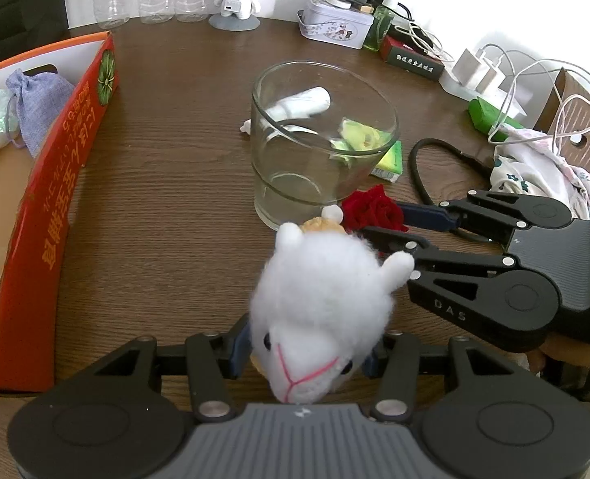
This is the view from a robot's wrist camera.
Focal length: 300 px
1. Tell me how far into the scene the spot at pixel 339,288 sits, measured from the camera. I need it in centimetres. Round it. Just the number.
9
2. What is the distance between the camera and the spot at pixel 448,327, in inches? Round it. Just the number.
9
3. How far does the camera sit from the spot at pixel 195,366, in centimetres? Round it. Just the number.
8
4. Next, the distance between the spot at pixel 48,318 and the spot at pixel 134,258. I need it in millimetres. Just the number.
80
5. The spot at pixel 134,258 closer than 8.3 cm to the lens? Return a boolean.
false
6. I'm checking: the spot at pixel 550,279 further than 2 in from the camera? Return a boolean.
true
